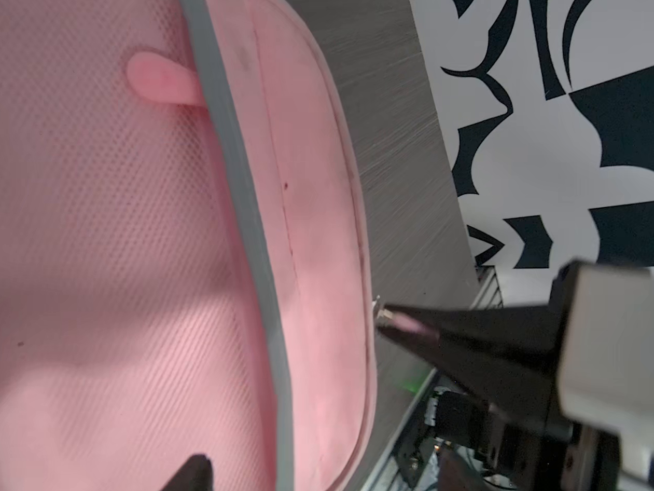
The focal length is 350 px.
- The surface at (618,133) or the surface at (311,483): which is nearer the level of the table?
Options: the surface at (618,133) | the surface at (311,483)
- the surface at (311,483)
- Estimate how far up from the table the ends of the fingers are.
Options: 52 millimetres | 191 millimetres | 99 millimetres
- 191 millimetres
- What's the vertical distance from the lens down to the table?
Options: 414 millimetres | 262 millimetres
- 262 millimetres
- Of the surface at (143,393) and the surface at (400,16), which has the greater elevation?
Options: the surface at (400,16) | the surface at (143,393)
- the surface at (143,393)
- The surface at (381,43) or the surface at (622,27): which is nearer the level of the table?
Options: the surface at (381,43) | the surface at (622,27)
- the surface at (381,43)
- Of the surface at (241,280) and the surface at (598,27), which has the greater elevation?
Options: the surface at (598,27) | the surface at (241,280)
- the surface at (598,27)
